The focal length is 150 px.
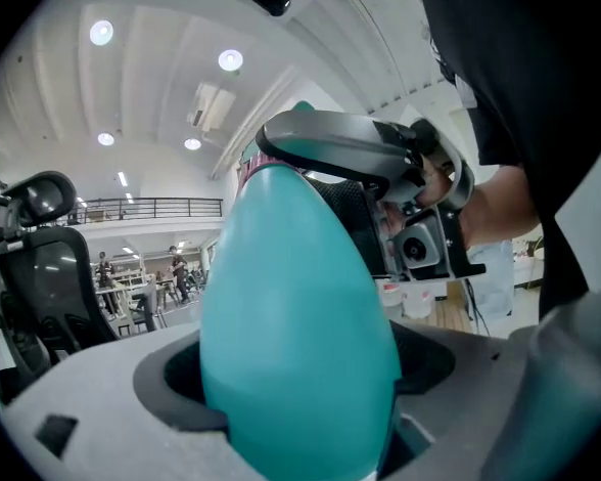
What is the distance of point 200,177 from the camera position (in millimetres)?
5136

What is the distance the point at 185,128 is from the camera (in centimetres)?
361.0

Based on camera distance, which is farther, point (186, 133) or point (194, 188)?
point (194, 188)

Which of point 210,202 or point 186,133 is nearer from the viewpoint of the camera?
point 186,133

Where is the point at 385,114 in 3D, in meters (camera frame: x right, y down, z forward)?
(1.251, -1.884, 1.747)

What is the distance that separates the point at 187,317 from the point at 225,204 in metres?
4.43

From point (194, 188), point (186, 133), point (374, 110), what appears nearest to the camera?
point (374, 110)

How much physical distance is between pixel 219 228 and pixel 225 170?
2.31 m

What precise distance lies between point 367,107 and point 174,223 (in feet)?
19.22

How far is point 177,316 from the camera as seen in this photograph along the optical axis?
8.171 ft

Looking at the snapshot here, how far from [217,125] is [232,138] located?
647 mm

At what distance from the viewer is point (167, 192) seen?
4.23 meters

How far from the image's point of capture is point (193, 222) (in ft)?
15.56

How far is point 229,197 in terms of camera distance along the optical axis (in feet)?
17.87

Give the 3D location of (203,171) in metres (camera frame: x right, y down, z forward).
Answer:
(-3.752, -2.711, 5.192)

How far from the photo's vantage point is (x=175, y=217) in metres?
4.32

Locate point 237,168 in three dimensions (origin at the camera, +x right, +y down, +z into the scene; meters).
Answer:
(-2.358, -2.723, 5.302)

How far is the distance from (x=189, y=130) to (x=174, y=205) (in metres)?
2.55

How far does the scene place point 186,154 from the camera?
4614 mm

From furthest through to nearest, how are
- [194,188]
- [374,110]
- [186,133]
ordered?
[194,188] → [186,133] → [374,110]

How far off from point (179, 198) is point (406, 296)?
6.55 m

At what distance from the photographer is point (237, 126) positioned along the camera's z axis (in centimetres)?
416.0
